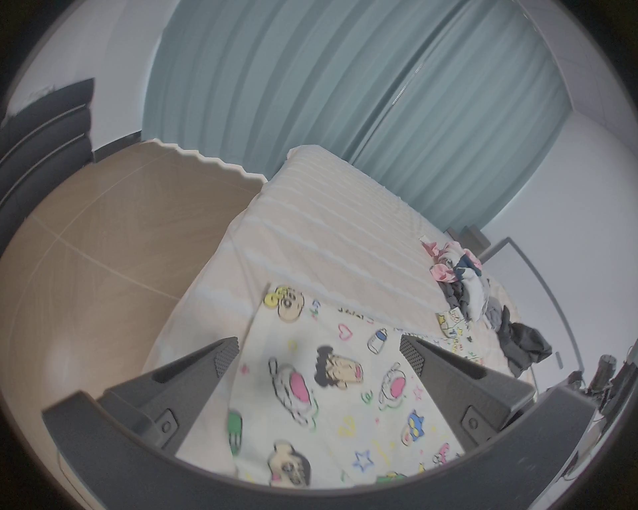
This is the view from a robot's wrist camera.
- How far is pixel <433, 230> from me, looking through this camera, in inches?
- 38.9 in
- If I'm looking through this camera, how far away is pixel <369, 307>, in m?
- 0.260 m
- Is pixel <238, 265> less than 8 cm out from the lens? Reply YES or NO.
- NO
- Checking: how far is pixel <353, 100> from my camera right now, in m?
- 0.833 m
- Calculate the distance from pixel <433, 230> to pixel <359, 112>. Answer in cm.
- 89.3 cm
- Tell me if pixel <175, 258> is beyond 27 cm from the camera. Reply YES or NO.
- YES
